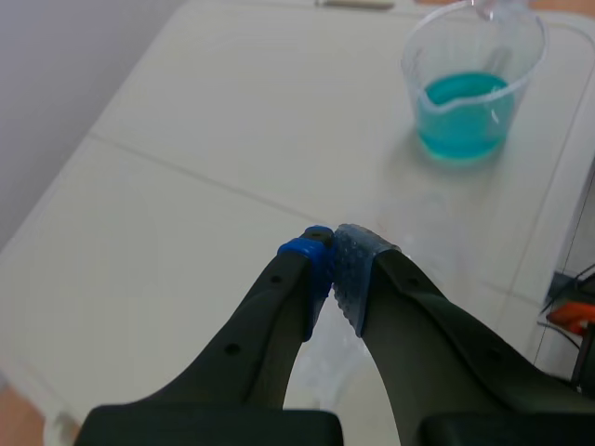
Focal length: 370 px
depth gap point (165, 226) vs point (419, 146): 0.06 meters
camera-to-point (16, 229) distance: 0.46 meters
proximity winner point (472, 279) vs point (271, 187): point (472, 279)
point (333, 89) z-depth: 0.39 meters
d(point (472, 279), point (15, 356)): 0.50 meters
